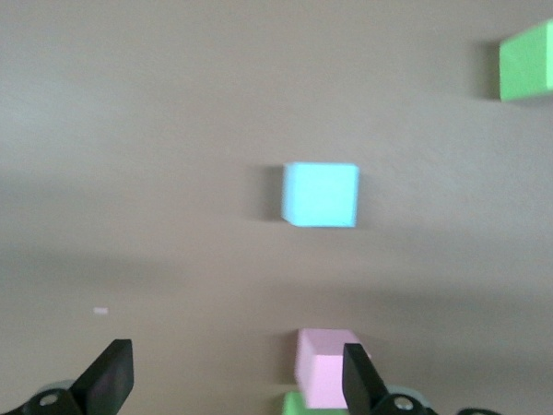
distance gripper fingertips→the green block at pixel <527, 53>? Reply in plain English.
That's about 0.424 meters.

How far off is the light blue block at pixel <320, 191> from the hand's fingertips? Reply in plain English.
It measures 0.205 meters.

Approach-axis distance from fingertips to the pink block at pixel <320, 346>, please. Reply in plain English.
0.203 meters forward.

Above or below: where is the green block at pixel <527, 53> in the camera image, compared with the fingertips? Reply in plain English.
In the camera image, the green block at pixel <527, 53> is above the fingertips.

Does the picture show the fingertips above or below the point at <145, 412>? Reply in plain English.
In the picture, the fingertips are above the point at <145, 412>.

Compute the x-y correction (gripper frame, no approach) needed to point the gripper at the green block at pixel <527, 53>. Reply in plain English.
Move the gripper 0.285 meters right and 0.221 meters up.

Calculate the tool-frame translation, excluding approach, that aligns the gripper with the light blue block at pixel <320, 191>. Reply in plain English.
Shift 0.065 meters right and 0.079 meters up.

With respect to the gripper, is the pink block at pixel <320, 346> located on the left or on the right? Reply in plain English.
Confirmed: right.

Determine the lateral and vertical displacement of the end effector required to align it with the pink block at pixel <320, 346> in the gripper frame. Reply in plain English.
The in-plane displacement from the gripper axis to the pink block at pixel <320, 346> amounts to 0.072 meters right and 0.082 meters down.

